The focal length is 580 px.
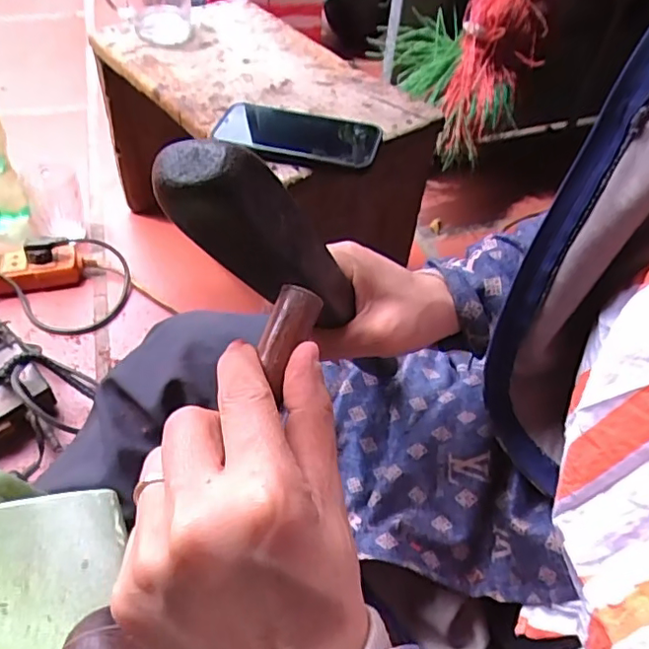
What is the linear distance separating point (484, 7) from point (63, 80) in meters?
0.772

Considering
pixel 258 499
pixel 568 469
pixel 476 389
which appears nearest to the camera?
pixel 258 499

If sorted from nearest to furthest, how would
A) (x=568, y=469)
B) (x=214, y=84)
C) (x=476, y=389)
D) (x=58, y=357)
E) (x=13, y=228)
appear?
(x=568, y=469)
(x=476, y=389)
(x=214, y=84)
(x=58, y=357)
(x=13, y=228)

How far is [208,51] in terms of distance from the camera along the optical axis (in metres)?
0.703

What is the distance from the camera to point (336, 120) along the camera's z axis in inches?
23.29

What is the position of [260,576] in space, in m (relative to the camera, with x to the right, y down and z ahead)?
(-0.018, 0.072, 0.166)

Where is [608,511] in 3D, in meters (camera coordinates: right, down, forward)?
(0.128, 0.085, 0.266)

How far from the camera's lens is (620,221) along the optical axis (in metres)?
0.261

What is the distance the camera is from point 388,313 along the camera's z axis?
0.328 metres

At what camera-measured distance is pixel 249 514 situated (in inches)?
6.44

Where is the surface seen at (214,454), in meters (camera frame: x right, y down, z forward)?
(-0.037, 0.043, 0.192)

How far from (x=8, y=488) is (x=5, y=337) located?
33.3 centimetres

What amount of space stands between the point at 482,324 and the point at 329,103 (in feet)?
1.258

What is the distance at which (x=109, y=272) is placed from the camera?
82.6 cm

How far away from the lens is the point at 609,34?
3.188 feet

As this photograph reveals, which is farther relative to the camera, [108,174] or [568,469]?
[108,174]

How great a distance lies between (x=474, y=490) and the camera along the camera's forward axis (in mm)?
392

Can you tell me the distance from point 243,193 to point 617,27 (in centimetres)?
102.1

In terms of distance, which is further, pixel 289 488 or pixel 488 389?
pixel 488 389

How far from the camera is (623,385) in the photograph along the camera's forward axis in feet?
0.843

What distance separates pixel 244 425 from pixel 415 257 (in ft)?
2.464

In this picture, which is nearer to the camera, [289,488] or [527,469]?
[289,488]

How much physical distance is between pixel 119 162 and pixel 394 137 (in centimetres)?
44.9
